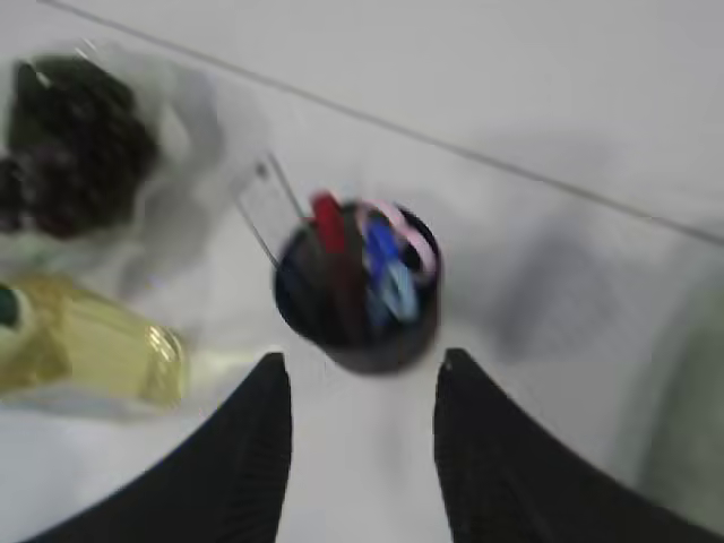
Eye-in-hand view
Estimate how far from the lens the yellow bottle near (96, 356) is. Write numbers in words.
twenty-seven centimetres
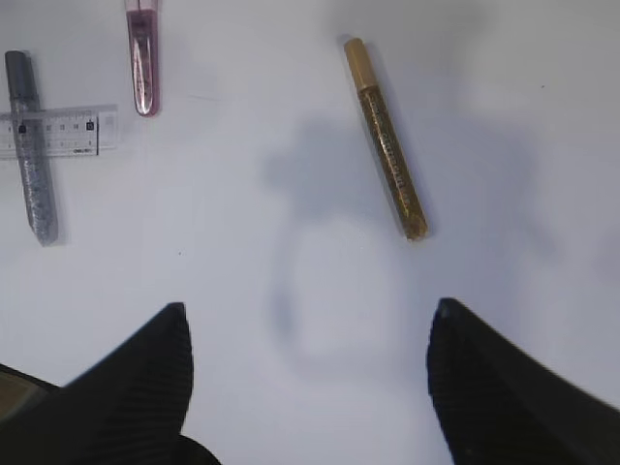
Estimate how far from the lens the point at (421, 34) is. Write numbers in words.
thirty centimetres
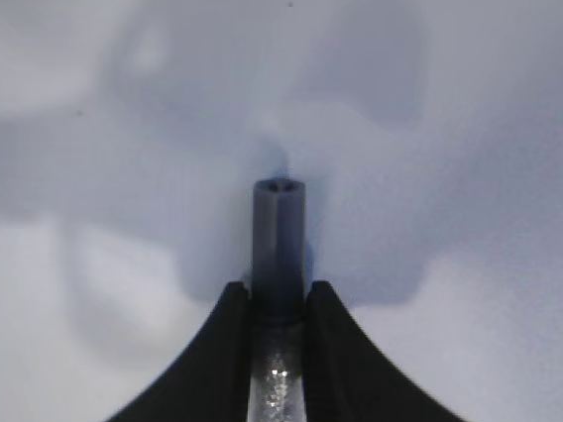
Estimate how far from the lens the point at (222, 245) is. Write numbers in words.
twelve centimetres
